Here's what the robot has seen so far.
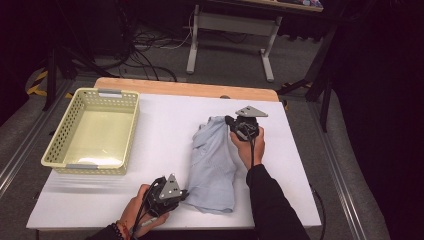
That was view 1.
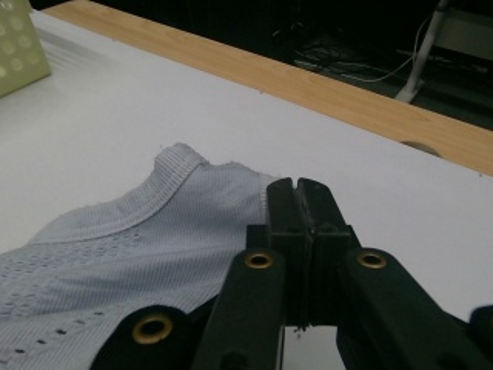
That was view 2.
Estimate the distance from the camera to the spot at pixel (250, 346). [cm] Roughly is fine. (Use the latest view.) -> 5 cm.
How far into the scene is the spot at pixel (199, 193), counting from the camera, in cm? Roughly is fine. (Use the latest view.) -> 18 cm.
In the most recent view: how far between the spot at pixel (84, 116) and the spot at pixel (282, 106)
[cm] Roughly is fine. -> 17 cm.
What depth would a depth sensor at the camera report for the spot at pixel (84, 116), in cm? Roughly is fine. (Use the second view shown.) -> 30 cm.
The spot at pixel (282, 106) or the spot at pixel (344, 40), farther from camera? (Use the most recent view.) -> The spot at pixel (344, 40).
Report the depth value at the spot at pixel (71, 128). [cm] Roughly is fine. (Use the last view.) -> 28 cm.
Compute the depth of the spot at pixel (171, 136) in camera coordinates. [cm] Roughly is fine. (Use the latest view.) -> 28 cm.
